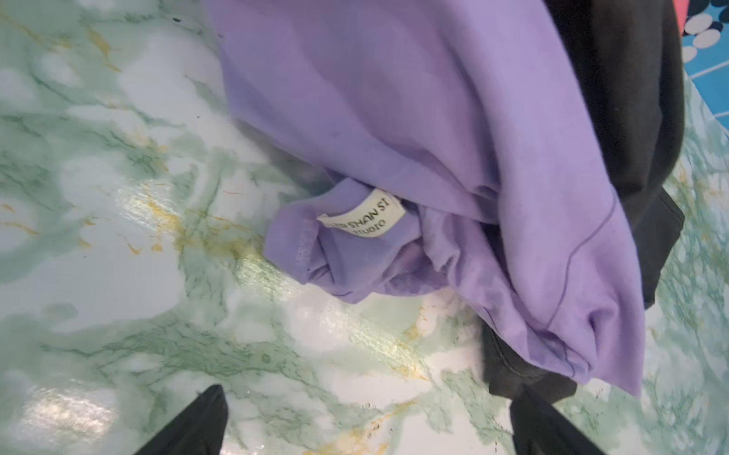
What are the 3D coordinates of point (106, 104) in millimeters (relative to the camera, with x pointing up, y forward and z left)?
(53, 142, 119)

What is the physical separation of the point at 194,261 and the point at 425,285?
5.19 inches

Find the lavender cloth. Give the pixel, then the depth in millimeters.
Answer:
(408, 112), 109 millimeters

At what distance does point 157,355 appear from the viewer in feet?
0.471

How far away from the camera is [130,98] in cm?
14.6

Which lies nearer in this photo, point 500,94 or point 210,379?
point 500,94

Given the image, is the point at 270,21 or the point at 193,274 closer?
the point at 270,21

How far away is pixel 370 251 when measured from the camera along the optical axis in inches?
5.66

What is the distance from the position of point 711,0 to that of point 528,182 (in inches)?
20.33

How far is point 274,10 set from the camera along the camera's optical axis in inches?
4.24

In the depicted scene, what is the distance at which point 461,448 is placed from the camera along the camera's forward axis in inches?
8.36

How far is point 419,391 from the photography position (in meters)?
0.201

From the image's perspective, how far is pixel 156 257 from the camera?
0.146 meters

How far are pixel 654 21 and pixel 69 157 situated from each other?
29.2cm

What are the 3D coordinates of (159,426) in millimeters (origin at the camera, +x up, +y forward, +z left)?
(-85, 142, 94)

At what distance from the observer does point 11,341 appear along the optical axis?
12.4cm

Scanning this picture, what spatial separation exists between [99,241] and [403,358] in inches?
6.79

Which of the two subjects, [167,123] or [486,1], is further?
[167,123]
